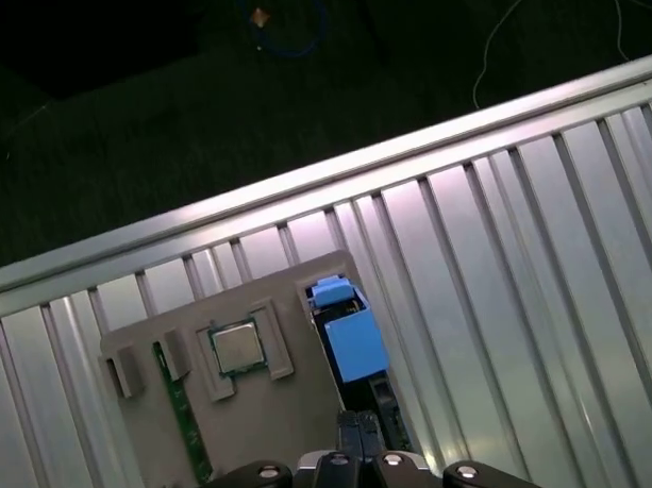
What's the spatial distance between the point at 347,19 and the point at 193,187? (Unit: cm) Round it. Somewhere around 63 centimetres.
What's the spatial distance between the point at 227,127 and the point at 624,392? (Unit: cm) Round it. Somewhere around 105 centimetres.
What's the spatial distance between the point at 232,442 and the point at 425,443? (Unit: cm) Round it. Somewhere around 15 centimetres.
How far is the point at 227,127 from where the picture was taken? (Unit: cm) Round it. Roughly 114 centimetres from the viewpoint.
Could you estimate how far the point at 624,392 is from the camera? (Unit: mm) 329 millimetres, roughly.
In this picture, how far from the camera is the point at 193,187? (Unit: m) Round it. Close to 1.12 metres.
